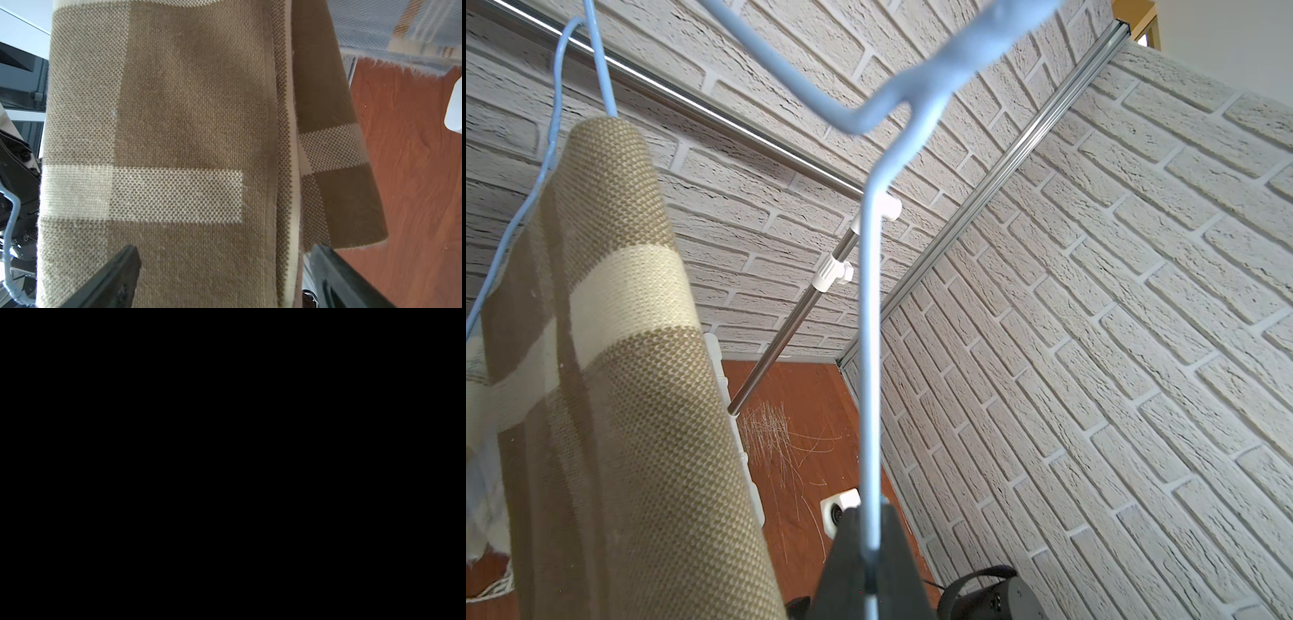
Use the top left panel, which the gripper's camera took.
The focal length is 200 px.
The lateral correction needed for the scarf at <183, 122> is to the left.
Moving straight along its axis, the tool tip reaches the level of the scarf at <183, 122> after 1.9 inches.
